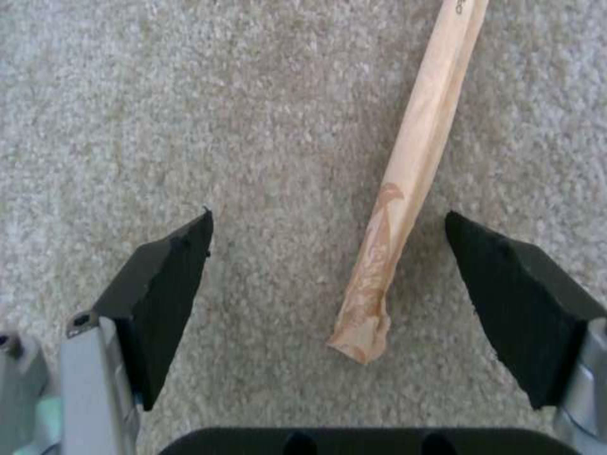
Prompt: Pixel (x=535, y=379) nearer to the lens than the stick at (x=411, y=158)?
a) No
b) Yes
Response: b

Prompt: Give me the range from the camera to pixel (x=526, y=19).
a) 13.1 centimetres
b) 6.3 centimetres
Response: a

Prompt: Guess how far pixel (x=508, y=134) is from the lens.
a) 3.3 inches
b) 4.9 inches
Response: b

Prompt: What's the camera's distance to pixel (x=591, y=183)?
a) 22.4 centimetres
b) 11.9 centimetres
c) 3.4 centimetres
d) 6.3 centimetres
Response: b

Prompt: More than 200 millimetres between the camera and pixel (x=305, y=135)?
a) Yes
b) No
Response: b

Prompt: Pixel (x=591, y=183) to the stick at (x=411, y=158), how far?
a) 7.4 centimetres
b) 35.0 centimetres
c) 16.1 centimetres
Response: a

